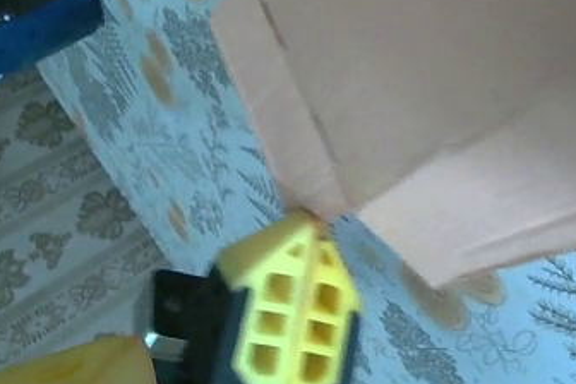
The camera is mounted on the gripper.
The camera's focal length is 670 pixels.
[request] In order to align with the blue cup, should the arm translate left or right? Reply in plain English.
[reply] Compared with the jaws, the blue cup is off to the left.
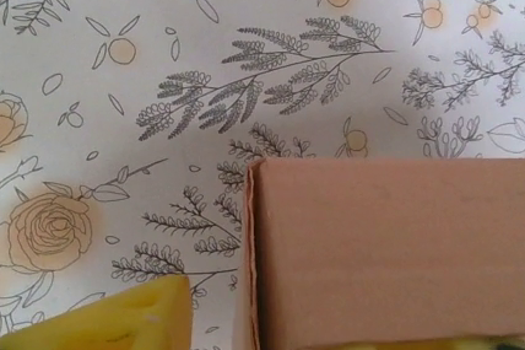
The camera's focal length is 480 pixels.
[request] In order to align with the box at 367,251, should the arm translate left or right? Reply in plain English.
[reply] Compared with the jaws, the box is off to the right.
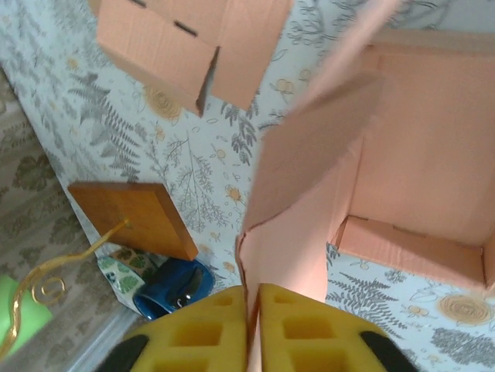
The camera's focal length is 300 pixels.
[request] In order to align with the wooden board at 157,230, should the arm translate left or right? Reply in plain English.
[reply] Compared with the jaws, the wooden board is off to the left.
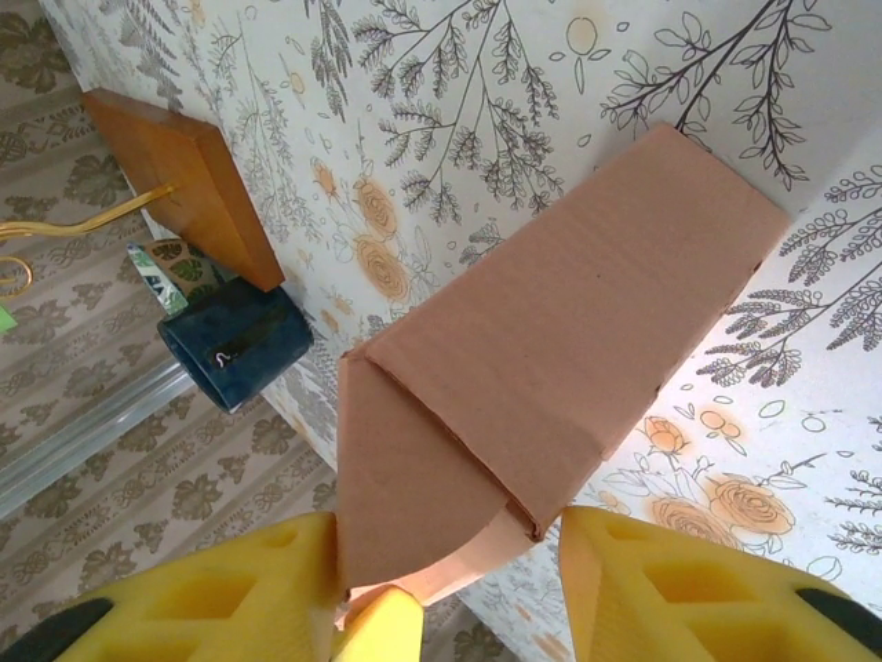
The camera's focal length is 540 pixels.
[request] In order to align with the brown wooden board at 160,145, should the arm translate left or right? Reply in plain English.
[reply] Compared with the jaws, the brown wooden board at 160,145 is off to the left.
